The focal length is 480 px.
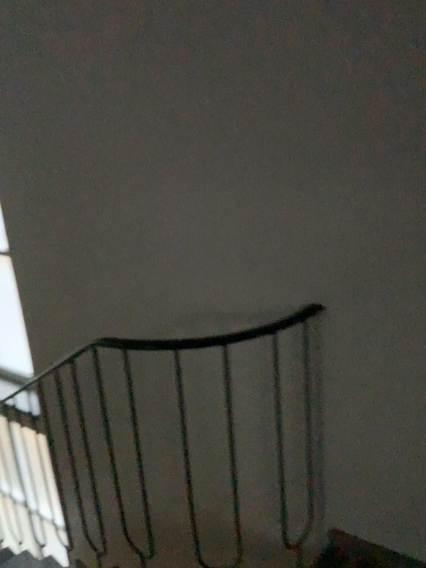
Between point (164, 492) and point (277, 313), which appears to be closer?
point (277, 313)

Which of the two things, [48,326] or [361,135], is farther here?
[48,326]

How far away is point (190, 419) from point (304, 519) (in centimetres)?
57

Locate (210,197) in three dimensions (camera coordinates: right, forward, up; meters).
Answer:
(0.00, 1.65, 0.28)

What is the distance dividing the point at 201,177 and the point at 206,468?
1.21 m

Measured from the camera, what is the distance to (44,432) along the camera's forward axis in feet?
6.76

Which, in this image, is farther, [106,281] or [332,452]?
[106,281]

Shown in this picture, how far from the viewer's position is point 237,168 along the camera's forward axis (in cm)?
156

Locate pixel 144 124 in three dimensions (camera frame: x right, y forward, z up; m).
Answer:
(-0.25, 1.73, 0.56)

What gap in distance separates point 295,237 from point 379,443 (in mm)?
713

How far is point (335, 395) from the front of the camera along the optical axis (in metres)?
1.57

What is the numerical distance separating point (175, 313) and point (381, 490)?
0.96 m

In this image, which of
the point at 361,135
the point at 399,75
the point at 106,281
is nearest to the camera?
the point at 399,75

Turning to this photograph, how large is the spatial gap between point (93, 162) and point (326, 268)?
1054mm

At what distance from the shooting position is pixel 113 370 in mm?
2215

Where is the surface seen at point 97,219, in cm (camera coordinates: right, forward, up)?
(-48, 202, 25)

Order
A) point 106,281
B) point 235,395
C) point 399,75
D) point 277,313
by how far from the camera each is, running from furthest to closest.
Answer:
point 106,281 > point 235,395 > point 277,313 > point 399,75

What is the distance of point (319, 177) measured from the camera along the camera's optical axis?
1.40m

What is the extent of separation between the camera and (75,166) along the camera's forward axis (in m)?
2.01

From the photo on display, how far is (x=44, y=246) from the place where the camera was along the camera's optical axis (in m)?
2.29

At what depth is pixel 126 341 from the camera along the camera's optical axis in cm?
208

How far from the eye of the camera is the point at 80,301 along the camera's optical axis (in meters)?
2.24

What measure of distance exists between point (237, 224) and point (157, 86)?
1.82ft
